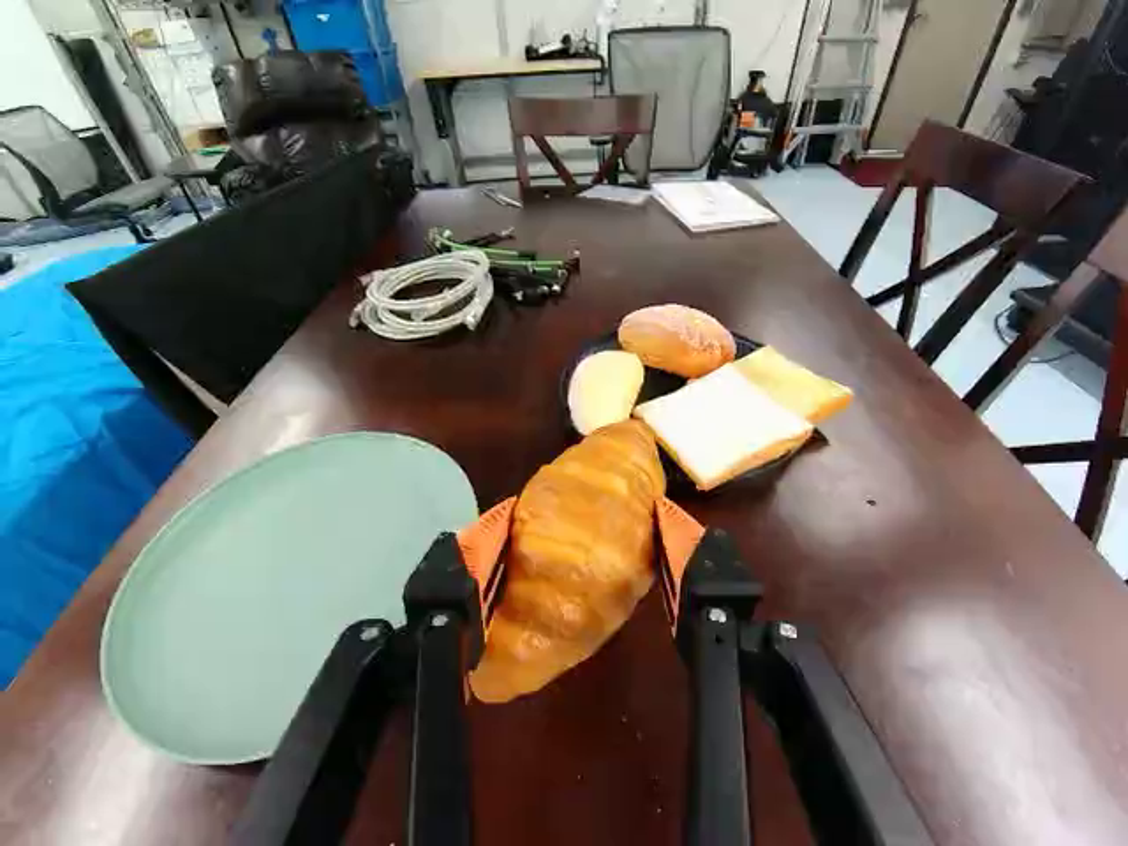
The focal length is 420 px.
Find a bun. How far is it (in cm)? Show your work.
Pixel: (677, 341)
Edge pixels: (621, 323), (734, 357)
Span in pixels = √((734 - 621)² + (357 - 323)²) = 118 px
Real span ≈ 12.7 cm
Distance from the camera = focal length · real span / span in pixels = 420 · 12.7 / 118 = 45.2 cm
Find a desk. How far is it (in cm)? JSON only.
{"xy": [952, 690], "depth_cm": 25.2}
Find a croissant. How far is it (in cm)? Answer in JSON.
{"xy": [573, 571], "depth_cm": 15.1}
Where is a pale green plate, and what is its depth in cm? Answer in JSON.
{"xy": [282, 591], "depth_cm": 30.2}
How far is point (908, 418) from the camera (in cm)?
42.3
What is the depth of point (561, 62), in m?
3.015
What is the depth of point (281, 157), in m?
2.189
